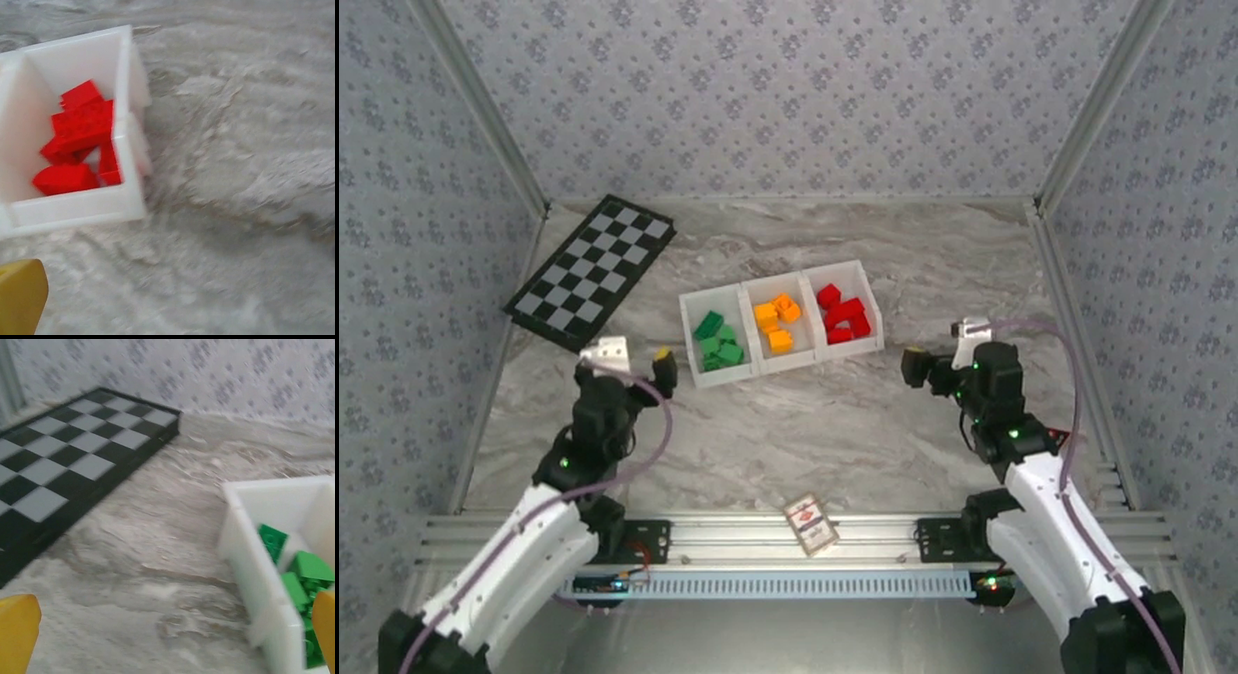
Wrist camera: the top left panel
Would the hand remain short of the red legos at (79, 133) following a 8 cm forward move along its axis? Yes.
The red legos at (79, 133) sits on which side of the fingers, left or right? Left, as far as I can tell.
